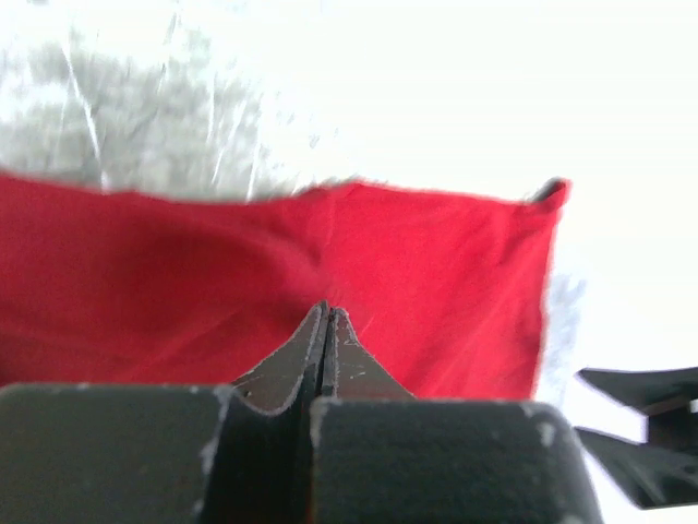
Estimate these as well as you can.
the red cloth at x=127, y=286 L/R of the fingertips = left
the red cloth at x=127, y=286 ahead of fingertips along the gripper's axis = 1.9 centimeters
